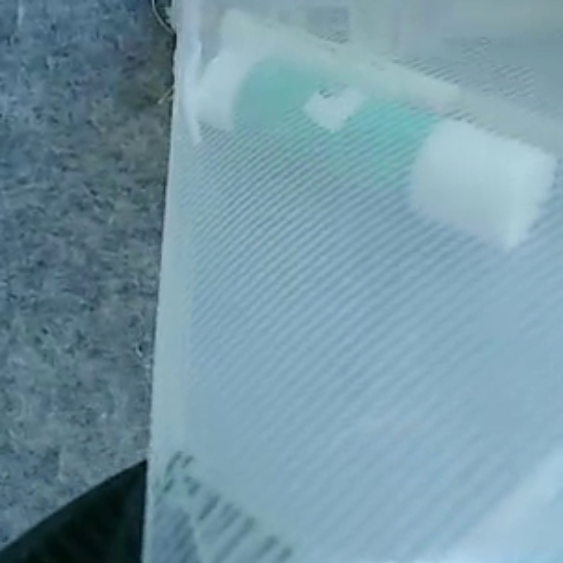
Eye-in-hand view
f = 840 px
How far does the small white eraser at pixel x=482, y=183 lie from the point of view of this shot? Approximately 25.3 centimetres
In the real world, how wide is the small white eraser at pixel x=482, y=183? Approximately 4.1 centimetres
